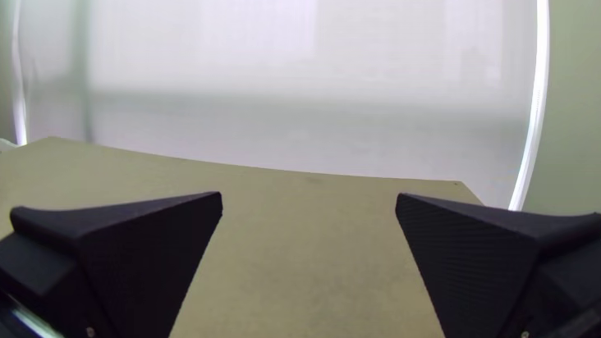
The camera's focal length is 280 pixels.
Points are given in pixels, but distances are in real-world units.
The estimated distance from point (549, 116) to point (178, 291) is 83 cm.
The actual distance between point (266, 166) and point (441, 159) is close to 43 cm.
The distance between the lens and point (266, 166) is 68 cm.
